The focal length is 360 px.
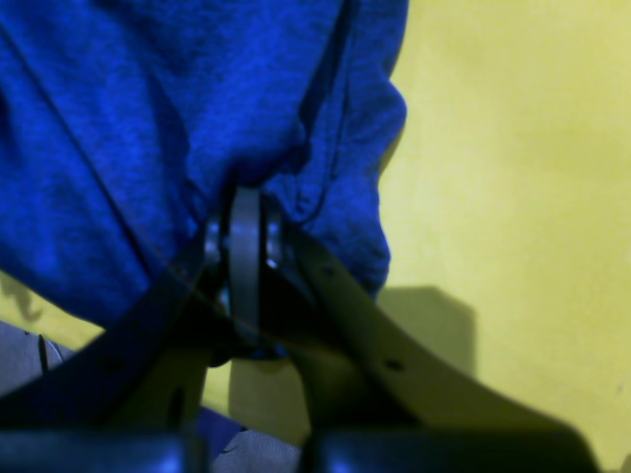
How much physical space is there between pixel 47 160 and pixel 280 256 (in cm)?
8.8

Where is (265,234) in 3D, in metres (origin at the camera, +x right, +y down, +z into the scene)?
(-0.013, -0.001, 0.094)

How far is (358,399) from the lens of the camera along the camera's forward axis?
0.061 m

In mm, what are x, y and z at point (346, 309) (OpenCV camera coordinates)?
(6, 14, 71)

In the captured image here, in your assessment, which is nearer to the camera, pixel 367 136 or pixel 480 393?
pixel 480 393

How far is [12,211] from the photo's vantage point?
11.3 centimetres

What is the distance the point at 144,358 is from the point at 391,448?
3.9 centimetres

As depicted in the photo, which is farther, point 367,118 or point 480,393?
point 367,118

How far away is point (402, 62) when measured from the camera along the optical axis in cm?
12.0

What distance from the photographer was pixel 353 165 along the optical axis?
0.118m

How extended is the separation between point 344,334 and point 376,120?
3.04 inches

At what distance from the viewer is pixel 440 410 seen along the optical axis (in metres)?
0.050

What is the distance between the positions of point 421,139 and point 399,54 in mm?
28

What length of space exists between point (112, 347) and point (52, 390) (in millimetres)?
11

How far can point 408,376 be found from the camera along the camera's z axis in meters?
0.056

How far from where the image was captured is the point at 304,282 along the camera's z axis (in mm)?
83

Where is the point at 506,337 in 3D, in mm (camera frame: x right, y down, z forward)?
(61, 33, 125)

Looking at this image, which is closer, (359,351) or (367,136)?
(359,351)

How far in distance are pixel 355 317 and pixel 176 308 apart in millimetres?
35

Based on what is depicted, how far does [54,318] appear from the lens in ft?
0.512

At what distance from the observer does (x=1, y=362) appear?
32.77 inches
